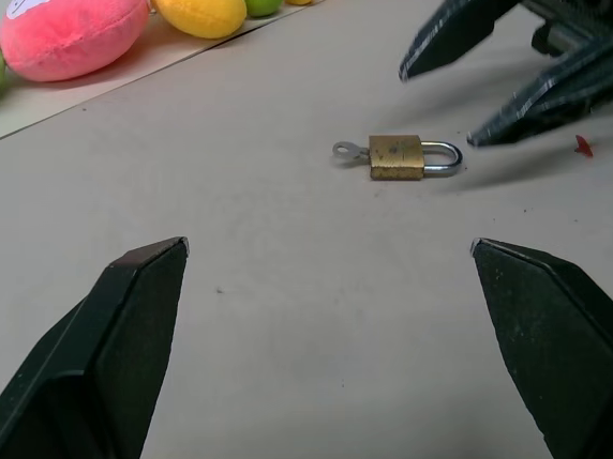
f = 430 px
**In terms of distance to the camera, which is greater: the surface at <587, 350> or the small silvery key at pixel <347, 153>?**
the small silvery key at pixel <347, 153>

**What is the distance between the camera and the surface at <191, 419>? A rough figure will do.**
12 centimeters

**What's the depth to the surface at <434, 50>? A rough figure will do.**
19 centimeters

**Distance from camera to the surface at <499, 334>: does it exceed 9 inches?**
no

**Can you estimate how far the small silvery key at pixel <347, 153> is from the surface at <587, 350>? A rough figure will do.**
15 centimeters

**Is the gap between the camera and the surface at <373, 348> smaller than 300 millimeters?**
yes

